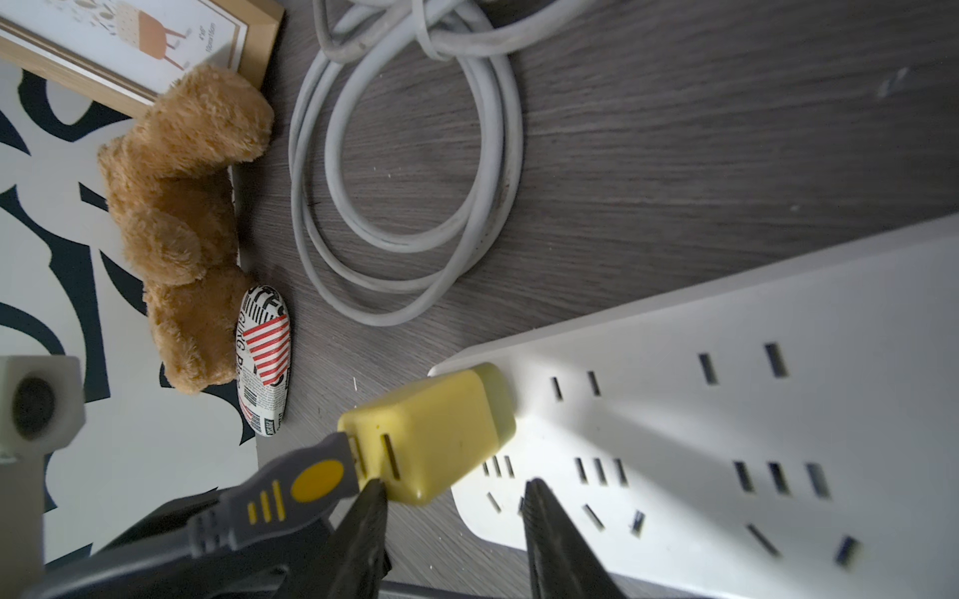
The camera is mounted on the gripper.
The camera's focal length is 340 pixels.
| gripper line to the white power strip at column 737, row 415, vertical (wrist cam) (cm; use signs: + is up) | 3.1 |
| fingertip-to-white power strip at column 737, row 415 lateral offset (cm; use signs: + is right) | 6.4 |
